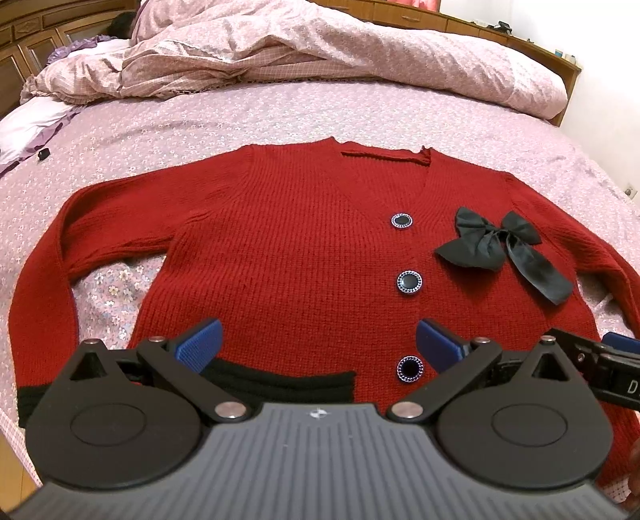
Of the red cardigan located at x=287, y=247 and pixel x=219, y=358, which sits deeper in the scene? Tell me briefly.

It's the red cardigan located at x=287, y=247.

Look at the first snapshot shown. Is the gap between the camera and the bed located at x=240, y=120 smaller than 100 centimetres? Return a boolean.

true

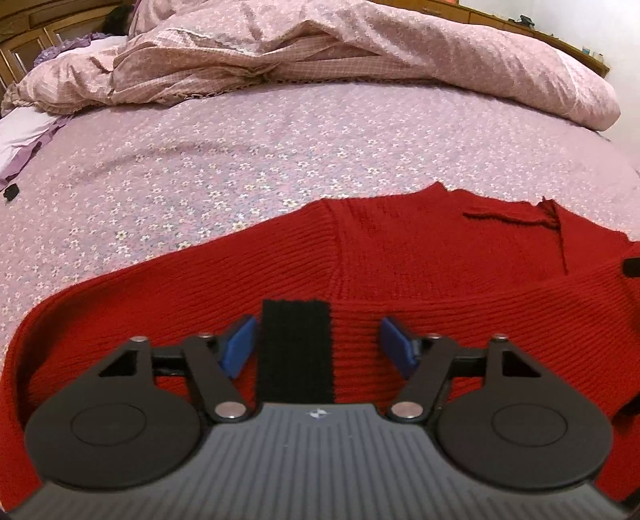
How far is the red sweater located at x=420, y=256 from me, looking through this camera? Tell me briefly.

19.9 centimetres from the camera.

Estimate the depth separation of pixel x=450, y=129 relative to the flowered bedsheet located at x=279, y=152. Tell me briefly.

Something like 7.0 centimetres.

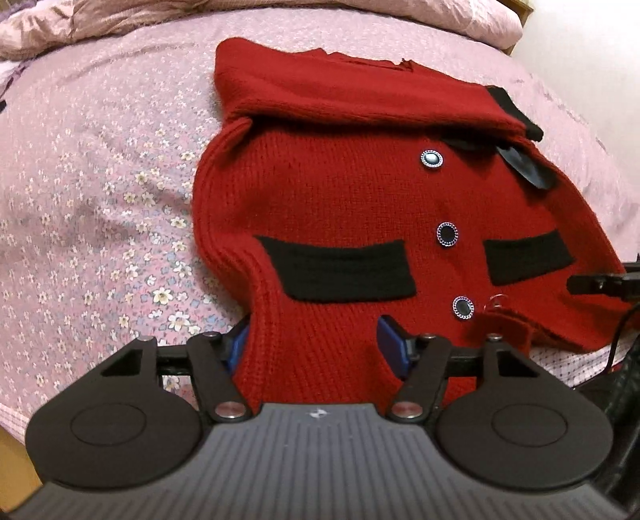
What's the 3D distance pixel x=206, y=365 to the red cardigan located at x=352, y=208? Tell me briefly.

16.8 centimetres or so.

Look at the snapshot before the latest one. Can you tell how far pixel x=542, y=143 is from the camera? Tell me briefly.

About 40.1 centimetres.

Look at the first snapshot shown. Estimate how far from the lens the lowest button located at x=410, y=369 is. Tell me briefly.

Somewhere near 21.2 centimetres.

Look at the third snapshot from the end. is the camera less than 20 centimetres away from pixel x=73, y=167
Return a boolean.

false

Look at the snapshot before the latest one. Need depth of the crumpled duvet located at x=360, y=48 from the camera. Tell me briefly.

Roughly 46.1 centimetres from the viewpoint.

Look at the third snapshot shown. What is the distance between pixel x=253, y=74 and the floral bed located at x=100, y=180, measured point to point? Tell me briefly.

16.6 centimetres or so.

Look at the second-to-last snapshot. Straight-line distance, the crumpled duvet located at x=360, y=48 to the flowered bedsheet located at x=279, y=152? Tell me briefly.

Roughly 32.7 centimetres in a straight line.

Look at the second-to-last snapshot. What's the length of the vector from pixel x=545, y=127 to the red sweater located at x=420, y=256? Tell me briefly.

The distance is about 55.0 centimetres.

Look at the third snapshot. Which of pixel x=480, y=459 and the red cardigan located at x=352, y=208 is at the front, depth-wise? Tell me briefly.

Pixel x=480, y=459 is in front.

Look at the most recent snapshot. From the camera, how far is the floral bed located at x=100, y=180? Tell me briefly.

The depth is 18.6 centimetres.

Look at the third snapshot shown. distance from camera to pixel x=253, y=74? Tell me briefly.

I'd estimate 24.0 centimetres.

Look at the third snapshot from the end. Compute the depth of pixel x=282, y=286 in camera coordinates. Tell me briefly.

23.4 centimetres or so.

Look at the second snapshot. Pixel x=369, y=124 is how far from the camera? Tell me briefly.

Close to 38.1 centimetres.

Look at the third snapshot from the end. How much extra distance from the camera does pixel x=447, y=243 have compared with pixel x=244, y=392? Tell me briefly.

Just about 8.4 centimetres.

